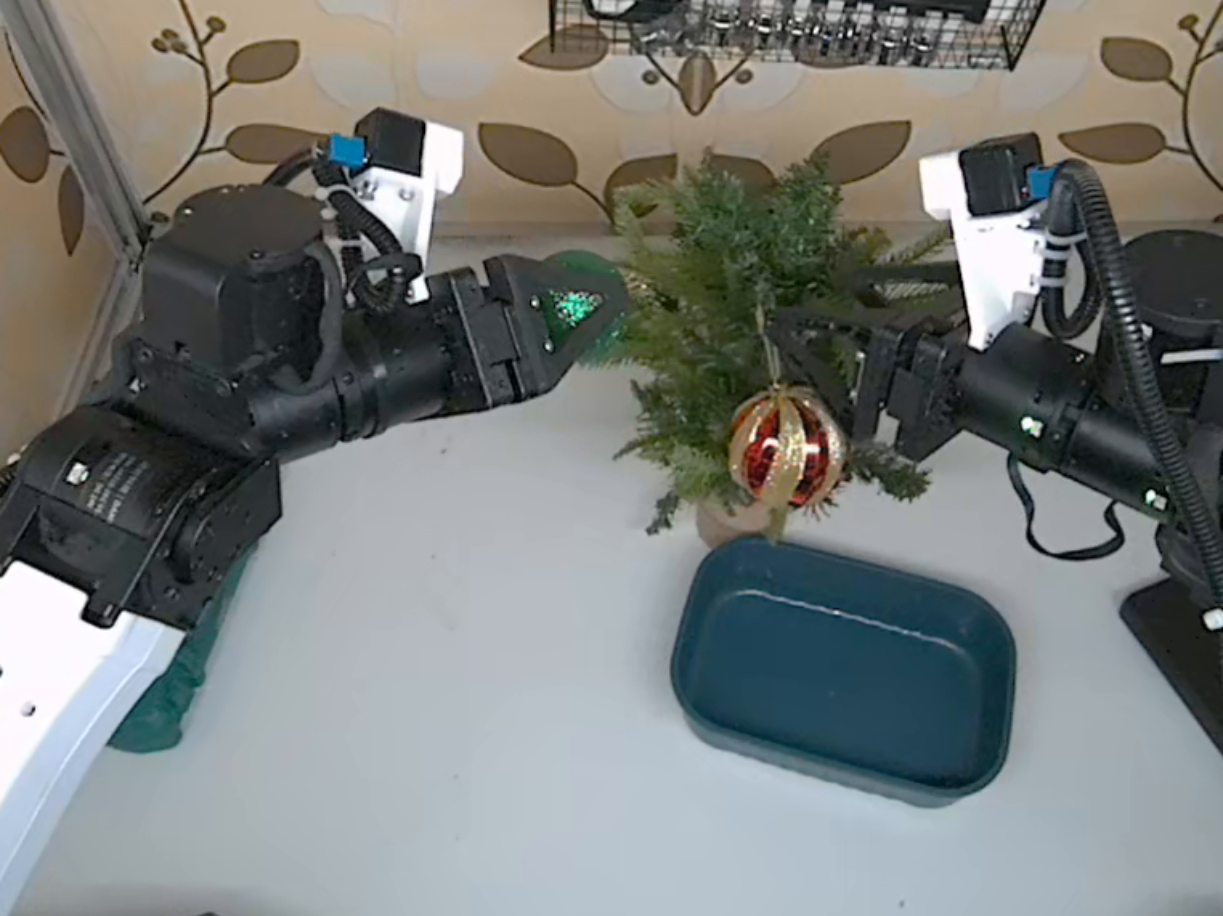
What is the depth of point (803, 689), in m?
0.920
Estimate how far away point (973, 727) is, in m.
0.890
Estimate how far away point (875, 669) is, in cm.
93.4
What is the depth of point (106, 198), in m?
1.214
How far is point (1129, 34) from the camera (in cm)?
109.0
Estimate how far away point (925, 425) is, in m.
0.543
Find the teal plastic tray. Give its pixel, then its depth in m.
(845, 669), 0.928 m
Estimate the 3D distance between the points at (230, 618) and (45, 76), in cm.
54.4
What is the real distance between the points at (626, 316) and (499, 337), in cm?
7.9
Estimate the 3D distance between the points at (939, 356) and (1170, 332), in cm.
10.2
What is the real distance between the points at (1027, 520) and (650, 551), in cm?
44.2
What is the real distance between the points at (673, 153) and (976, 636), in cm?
55.8
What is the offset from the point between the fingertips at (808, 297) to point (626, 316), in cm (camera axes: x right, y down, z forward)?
-9.6, 1.1, -3.5
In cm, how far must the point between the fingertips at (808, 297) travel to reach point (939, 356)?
11.4
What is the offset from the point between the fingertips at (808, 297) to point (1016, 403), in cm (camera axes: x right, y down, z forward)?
7.9, 5.2, -9.1
